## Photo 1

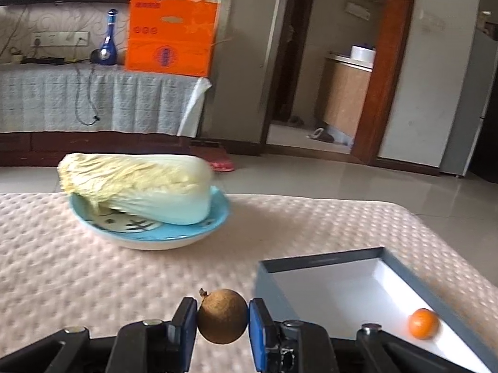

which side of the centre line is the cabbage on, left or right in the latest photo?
Left
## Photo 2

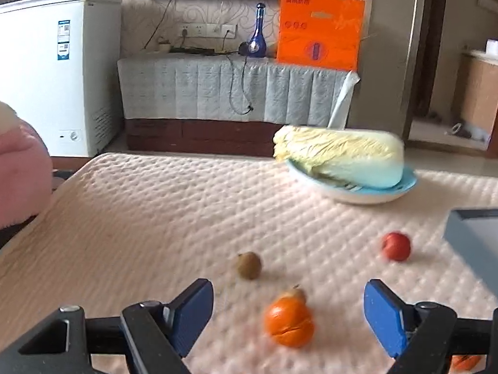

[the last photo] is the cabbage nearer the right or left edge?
Right
